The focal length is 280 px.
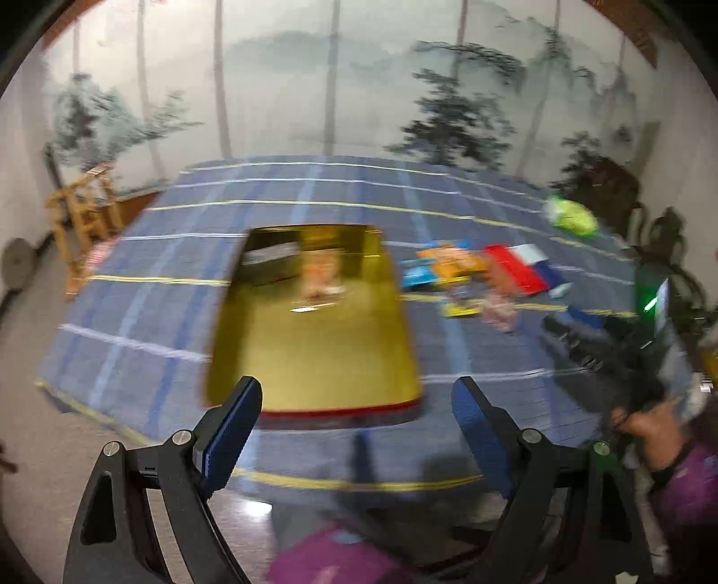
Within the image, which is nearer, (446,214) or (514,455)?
(514,455)

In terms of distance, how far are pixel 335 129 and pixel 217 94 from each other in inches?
23.13

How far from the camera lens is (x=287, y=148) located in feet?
3.578

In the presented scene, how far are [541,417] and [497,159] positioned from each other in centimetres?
129.6

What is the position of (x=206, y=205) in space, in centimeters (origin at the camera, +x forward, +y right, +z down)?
(46.8, -30.3, -20.0)

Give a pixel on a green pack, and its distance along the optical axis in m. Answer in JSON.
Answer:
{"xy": [572, 218], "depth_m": 0.499}

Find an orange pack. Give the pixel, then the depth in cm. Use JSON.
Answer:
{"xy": [320, 274], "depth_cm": 32.3}

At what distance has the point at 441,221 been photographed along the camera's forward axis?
0.467 m

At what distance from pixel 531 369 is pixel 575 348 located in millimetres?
87

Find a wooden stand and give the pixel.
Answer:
(85, 216)

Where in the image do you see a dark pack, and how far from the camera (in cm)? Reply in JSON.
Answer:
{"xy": [269, 261], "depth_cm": 31.0}

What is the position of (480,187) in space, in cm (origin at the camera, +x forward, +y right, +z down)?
(61.3, 31.5, -30.2)

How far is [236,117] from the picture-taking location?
943 mm

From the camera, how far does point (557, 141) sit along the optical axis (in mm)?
971

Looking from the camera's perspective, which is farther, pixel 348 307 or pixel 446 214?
pixel 446 214

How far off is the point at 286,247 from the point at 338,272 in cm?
7.4

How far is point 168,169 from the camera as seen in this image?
3.652 feet

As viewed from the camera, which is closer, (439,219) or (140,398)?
(140,398)

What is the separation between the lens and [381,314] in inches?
12.39

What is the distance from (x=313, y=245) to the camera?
355 millimetres

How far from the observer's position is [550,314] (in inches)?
13.29

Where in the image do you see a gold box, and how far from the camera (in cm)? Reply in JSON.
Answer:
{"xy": [314, 355], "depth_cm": 27.4}

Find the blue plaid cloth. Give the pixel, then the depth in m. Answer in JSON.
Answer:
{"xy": [157, 252], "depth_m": 0.367}
